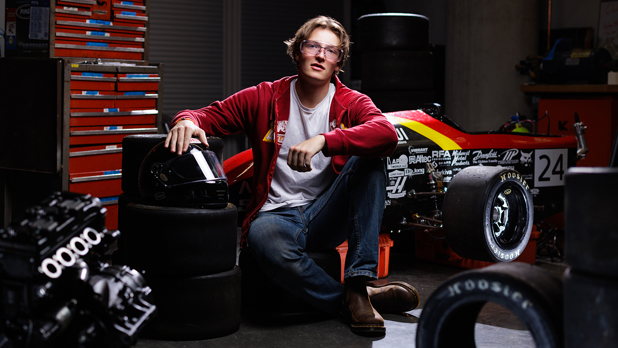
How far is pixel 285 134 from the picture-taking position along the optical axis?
8.08 feet

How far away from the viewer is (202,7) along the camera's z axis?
6.88 meters

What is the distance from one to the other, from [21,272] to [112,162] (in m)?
2.57

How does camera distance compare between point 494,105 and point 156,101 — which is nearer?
point 156,101

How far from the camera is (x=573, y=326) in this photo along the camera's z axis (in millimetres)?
1245

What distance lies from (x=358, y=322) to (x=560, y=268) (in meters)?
1.74

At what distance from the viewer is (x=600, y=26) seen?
6.05 m

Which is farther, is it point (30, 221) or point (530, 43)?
point (530, 43)

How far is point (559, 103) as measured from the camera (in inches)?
206

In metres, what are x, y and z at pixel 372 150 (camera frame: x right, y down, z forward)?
(0.24, -0.09, 2.22)

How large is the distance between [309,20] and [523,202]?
1.37 m

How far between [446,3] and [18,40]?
204 inches

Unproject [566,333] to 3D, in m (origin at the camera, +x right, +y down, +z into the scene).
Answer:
(0.55, 0.34, 1.26)

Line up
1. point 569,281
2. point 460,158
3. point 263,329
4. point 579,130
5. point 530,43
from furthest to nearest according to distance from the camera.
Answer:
point 530,43 → point 579,130 → point 460,158 → point 263,329 → point 569,281

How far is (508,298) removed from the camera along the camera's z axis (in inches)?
52.9

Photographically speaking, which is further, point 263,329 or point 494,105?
point 494,105

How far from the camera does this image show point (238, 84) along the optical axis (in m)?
7.23

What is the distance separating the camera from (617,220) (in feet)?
3.90

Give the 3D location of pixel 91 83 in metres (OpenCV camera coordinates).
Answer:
(-1.36, -0.56, 3.72)

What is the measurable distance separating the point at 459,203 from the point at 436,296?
1332 millimetres

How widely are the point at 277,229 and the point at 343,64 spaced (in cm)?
77

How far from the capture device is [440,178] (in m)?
3.15

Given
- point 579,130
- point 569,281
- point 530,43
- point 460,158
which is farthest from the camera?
point 530,43
